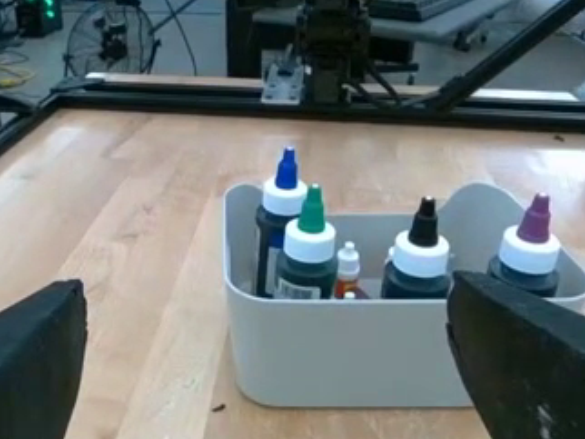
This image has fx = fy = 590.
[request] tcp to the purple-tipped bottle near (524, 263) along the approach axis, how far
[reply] 16.7 cm
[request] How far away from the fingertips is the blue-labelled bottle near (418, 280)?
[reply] 21.4 cm
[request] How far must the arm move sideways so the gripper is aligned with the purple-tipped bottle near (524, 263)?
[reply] 14.8 cm to the right
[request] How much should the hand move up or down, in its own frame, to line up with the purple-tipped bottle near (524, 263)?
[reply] 8.1 cm down
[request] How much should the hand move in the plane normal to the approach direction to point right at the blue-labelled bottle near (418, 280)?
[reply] 9.6 cm to the right; 9.1 cm down
